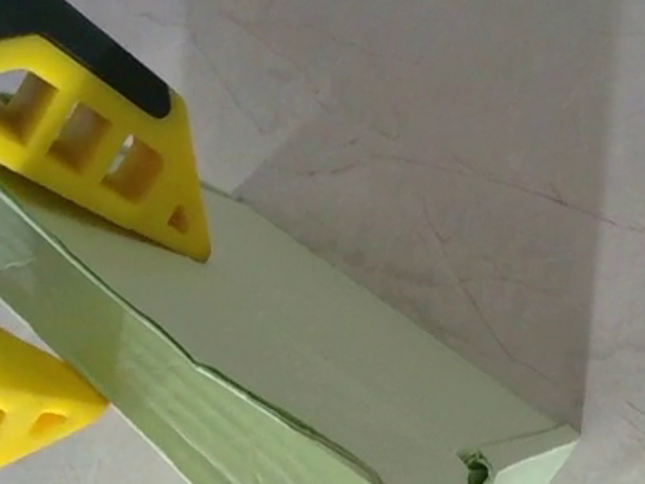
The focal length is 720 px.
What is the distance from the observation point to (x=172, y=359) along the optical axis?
14.6cm

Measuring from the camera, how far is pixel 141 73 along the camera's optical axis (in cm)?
12.5

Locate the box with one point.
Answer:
(310, 388)

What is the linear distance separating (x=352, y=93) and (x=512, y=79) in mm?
57

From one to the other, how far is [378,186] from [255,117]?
5.9cm

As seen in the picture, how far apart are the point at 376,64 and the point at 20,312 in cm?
14.5

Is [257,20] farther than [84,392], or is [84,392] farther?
[257,20]

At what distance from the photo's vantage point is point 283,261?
209 mm

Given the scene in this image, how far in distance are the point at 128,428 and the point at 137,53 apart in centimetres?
15.1

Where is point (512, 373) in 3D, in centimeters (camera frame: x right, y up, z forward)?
(5.9, -4.1, 21.3)

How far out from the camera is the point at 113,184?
0.14 meters

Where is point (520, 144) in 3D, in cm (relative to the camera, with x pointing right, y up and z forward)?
(6.3, 3.1, 22.6)

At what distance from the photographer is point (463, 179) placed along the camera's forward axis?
0.764 ft

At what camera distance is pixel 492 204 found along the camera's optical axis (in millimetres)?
226

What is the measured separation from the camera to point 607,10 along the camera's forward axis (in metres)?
0.22

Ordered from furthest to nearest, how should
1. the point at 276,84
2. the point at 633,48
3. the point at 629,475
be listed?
the point at 276,84
the point at 633,48
the point at 629,475

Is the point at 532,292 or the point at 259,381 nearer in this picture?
the point at 259,381

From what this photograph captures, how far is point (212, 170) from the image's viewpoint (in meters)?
0.28
